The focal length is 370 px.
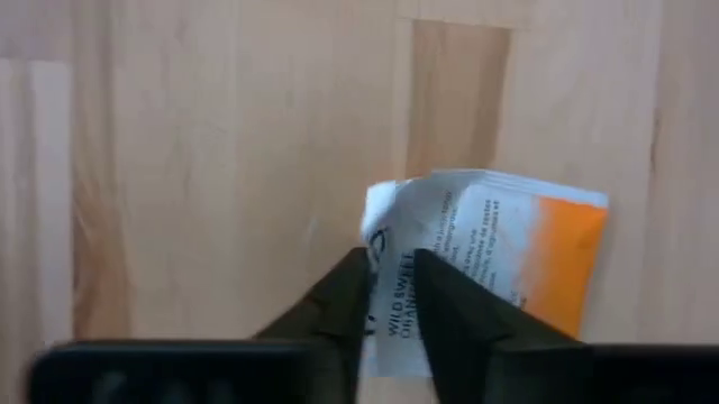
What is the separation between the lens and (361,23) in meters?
0.09

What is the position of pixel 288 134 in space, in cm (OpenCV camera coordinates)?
(-1.8, -1.7, 8.9)

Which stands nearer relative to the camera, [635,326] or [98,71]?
[98,71]

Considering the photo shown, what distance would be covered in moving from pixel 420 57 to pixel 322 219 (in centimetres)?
4.7

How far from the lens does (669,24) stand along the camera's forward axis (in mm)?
98

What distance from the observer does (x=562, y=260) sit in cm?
9.5

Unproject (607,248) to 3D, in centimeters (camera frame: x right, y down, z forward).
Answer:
(7.0, 1.2, 10.2)

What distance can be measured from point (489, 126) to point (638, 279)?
0.213ft

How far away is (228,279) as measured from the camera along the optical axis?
0.09 meters

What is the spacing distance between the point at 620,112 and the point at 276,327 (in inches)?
4.11

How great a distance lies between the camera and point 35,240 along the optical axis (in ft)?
0.28

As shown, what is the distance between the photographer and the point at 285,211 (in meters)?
0.09

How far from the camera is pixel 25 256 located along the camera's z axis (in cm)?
8.4

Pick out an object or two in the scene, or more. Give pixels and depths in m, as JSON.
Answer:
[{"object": "orange-and-white tea sachet", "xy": [494, 247], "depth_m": 0.092}]

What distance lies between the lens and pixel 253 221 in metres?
0.09

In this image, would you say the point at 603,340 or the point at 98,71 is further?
the point at 603,340

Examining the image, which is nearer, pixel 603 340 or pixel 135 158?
pixel 135 158
